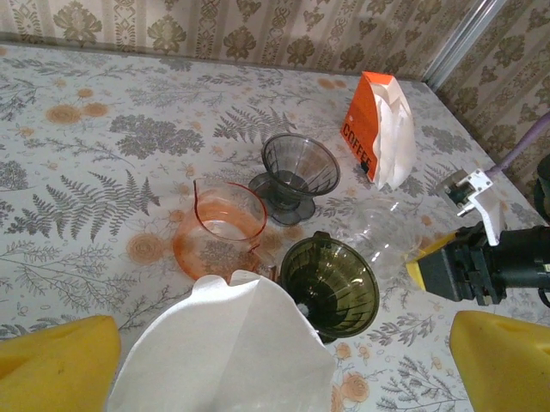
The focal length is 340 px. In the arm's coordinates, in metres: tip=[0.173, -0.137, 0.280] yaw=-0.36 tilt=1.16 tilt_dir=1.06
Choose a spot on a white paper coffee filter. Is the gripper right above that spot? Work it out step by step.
White paper coffee filter: at (223, 348)
Going straight down, the gripper lands: below the picture
Gap right in the picture ≈ 0.002 m
Gap up in the picture ≈ 0.026 m
Picture right, in the arm's axes = (cos(yaw), sin(yaw)) = (cos(-0.36), sin(-0.36)) = (0.936, -0.352)
Picture up, in the arm's axes = (-sin(yaw), cos(yaw)) = (0.352, 0.936)
Move = gap right · picture right + gap up · picture up = 0.002 · (0.936, -0.352) + 0.026 · (0.352, 0.936) = (0.011, 0.024) m
Goal = tip + move = (0.173, -0.137) + (0.011, 0.024) = (0.184, -0.113) m
Length of the move = √(0.011² + 0.024²) = 0.026 m
Lined up (within 0.02 m)? 0.026 ≥ 0.02, so no
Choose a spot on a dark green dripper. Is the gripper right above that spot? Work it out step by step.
Dark green dripper: at (331, 283)
Going straight down, the gripper lands: below the picture
Gap right in the picture ≈ 0.138 m
Gap up in the picture ≈ 0.143 m
Picture right, in the arm's axes = (cos(yaw), sin(yaw)) = (cos(-0.36), sin(-0.36)) = (0.936, -0.352)
Picture up, in the arm's axes = (-sin(yaw), cos(yaw)) = (0.352, 0.936)
Move = gap right · picture right + gap up · picture up = 0.138 · (0.936, -0.352) + 0.143 · (0.352, 0.936) = (0.180, 0.085) m
Goal = tip + move = (0.173, -0.137) + (0.180, 0.085) = (0.353, -0.052) m
Length of the move = √(0.180² + 0.085²) = 0.199 m
Lined up (within 0.02 m)? 0.199 ≥ 0.02, so no
